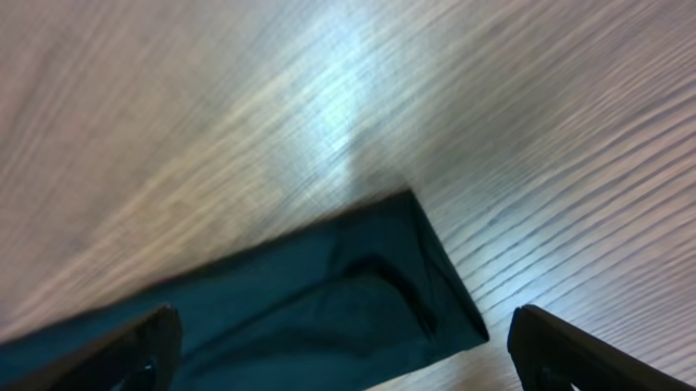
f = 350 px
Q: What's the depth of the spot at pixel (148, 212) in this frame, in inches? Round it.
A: 11in
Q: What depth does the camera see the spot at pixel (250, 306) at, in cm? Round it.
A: 28cm
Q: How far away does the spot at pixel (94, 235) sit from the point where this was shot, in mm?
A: 289mm
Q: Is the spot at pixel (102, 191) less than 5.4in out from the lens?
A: No
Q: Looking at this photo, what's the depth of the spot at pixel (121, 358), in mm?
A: 70mm
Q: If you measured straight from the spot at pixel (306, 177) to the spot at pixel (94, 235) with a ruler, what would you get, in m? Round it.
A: 0.19m
